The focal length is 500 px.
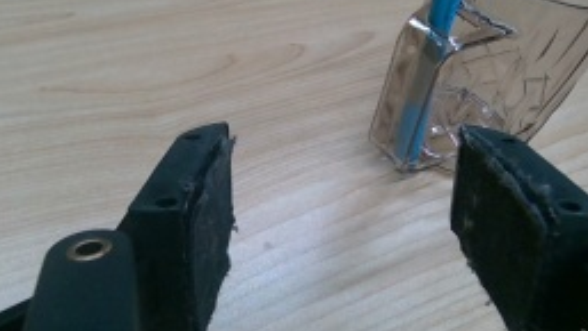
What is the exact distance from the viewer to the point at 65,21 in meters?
0.267

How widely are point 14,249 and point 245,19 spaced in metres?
0.179

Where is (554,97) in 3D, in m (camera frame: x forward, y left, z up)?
(0.196, -0.104, 0.028)

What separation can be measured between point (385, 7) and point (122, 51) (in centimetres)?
17.3

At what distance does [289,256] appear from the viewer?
201 millimetres

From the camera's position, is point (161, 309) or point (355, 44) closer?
point (161, 309)

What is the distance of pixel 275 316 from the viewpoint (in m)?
0.186

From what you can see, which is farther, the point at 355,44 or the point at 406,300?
the point at 355,44

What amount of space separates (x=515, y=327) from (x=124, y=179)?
171 mm

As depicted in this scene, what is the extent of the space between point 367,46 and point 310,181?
0.112 metres

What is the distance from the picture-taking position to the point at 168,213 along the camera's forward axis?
0.073m

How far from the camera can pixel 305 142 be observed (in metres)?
0.241

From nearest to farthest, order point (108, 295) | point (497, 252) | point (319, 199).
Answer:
point (108, 295) → point (497, 252) → point (319, 199)

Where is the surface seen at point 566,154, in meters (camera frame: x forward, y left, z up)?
(0.266, -0.146, 0.006)

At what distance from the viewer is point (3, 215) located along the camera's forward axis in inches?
7.55

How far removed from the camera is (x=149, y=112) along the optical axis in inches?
9.32

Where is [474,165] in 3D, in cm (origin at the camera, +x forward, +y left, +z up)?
(9.3, -3.4, 0.0)

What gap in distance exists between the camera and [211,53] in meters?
0.271

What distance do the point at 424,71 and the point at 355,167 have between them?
0.068 metres

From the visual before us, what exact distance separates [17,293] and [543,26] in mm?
207

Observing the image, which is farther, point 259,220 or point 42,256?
point 259,220

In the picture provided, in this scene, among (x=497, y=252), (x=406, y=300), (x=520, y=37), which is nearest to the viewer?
(x=497, y=252)

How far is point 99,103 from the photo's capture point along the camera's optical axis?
0.235 meters
